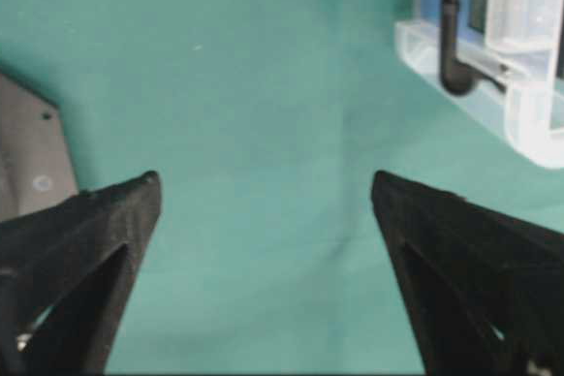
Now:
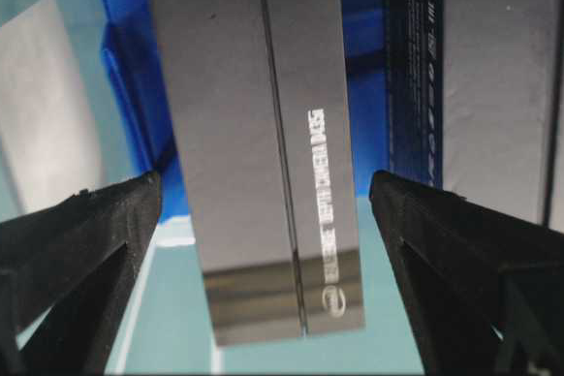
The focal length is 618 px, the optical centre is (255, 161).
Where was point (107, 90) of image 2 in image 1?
out of view
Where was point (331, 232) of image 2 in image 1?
out of view
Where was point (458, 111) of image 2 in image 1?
out of view
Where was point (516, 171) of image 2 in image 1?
out of view
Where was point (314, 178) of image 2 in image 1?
out of view
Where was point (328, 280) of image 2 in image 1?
out of view
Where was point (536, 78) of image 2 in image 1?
out of view
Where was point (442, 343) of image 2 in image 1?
on the gripper
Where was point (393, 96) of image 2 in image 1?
out of view
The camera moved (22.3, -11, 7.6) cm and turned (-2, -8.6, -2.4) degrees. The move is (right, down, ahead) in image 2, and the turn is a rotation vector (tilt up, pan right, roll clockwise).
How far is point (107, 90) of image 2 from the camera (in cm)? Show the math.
Same point in image 1: out of view, so can't triangulate
Estimated depth: about 22.9 cm
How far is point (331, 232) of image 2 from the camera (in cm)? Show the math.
Same point in image 1: out of view, so can't triangulate
Estimated depth: about 19.6 cm
